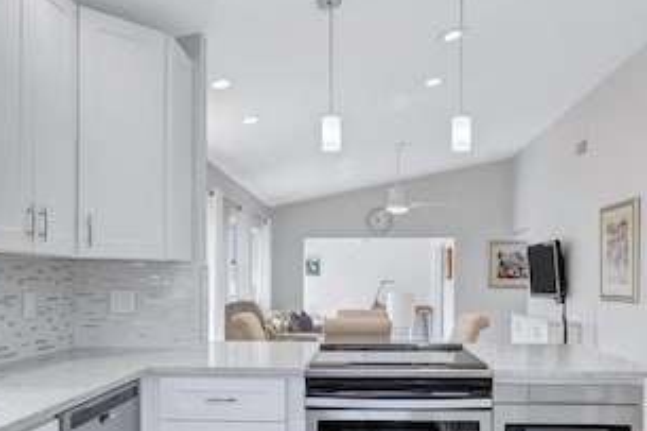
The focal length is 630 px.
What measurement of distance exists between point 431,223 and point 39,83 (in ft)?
26.2

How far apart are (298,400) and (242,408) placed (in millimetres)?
213

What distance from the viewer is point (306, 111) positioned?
17.9ft

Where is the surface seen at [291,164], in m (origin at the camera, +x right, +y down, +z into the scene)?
(-0.35, -0.55, 7.45)

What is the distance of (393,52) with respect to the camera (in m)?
4.41

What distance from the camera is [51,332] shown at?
2.86m

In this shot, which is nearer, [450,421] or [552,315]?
[450,421]

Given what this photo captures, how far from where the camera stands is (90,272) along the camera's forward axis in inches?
122

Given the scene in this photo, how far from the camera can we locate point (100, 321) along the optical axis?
3.07 m

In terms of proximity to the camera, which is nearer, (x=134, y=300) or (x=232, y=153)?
(x=134, y=300)

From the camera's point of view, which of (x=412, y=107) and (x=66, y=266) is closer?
(x=66, y=266)

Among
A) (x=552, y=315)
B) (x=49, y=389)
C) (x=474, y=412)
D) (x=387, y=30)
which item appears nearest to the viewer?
(x=49, y=389)

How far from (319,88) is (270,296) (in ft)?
18.7

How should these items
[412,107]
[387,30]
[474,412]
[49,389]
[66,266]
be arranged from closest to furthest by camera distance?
[49,389]
[474,412]
[66,266]
[387,30]
[412,107]

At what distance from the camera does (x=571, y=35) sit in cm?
464

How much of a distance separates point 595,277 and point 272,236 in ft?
18.2

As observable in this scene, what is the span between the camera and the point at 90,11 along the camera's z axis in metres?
2.70

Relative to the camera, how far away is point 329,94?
16.6 ft

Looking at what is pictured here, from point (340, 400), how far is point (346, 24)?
7.53ft

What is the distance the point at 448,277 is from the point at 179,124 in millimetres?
8046

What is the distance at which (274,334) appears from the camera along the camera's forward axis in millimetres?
7218

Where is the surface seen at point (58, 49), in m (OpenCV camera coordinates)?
(-0.98, -0.60, 2.50)

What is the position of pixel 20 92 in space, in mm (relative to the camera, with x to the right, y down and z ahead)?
(-1011, -396, 2234)
